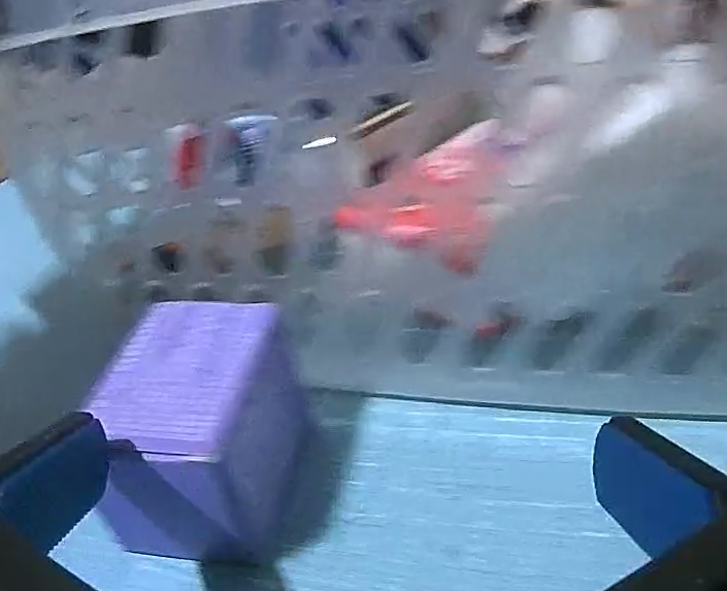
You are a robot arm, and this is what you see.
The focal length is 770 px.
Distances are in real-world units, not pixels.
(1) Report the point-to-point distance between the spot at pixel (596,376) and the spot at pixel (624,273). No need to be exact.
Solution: 31 millimeters.
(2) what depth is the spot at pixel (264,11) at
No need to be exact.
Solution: 148 millimeters.
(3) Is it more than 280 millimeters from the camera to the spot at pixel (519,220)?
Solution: No.
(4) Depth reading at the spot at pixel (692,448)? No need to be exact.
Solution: 172 millimeters.
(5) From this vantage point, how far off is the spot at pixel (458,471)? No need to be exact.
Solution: 185 millimeters.
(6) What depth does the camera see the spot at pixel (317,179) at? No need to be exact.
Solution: 173 millimeters.
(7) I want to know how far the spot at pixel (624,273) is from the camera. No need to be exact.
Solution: 161 millimeters.
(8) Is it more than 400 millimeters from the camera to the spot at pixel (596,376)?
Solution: No.
